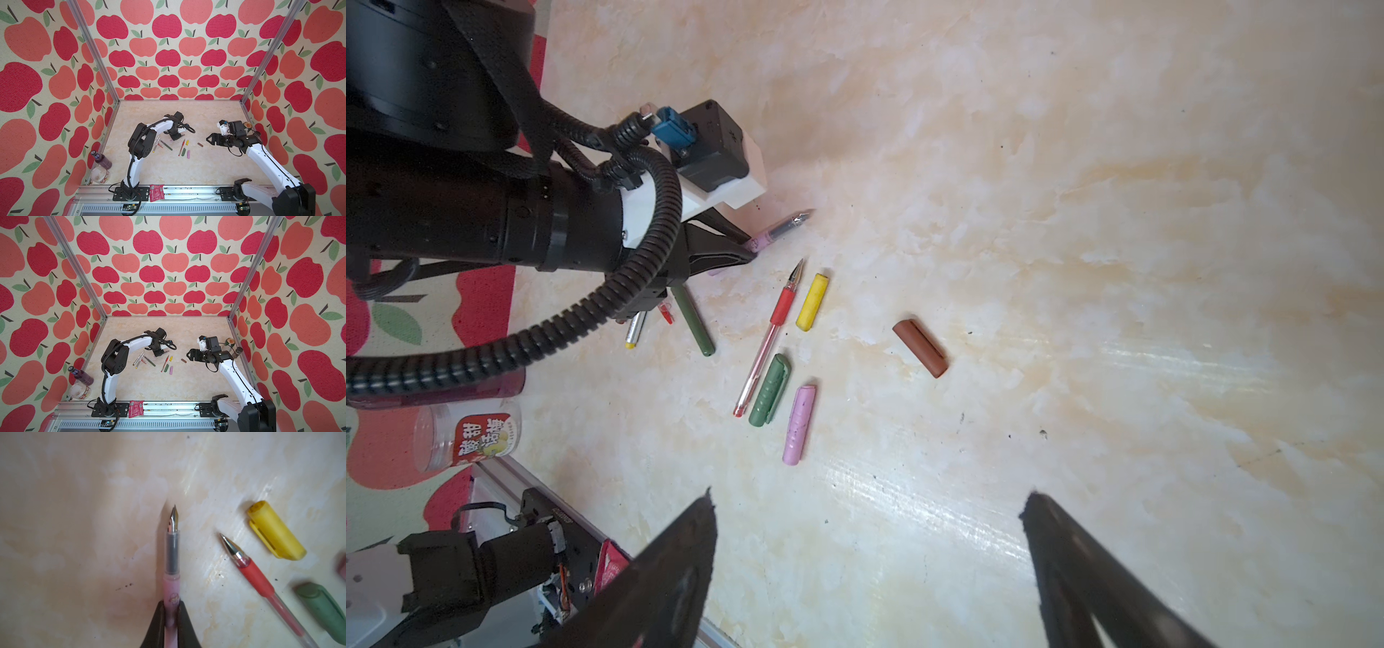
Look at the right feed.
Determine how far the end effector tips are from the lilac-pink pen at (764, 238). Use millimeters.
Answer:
about 258 mm
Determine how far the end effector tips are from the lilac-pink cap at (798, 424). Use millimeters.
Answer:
about 191 mm
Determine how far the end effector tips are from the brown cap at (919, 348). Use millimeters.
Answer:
about 144 mm
